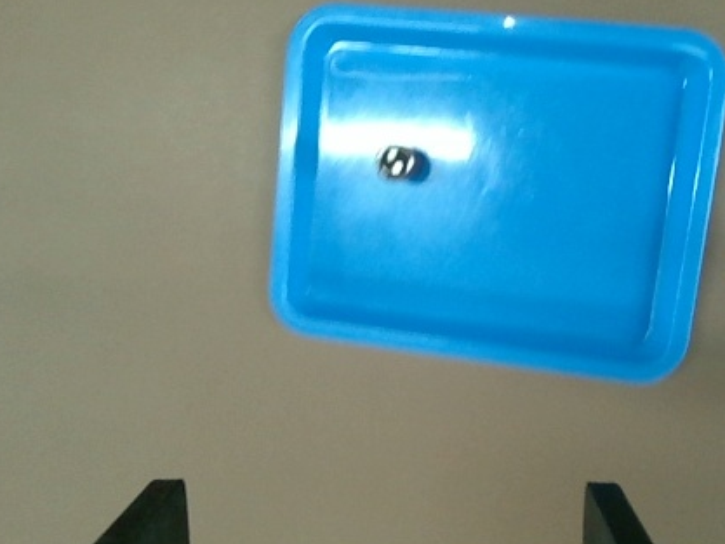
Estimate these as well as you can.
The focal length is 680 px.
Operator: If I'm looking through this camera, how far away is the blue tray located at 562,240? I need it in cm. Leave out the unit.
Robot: 52.9
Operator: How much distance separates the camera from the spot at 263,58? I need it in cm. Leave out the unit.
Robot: 56.8
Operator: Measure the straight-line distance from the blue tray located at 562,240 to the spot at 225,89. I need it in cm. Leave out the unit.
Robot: 30.8
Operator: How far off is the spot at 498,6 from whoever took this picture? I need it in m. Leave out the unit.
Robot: 0.517
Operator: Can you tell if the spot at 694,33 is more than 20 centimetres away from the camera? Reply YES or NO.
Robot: YES.
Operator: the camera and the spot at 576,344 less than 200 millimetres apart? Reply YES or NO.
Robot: NO.
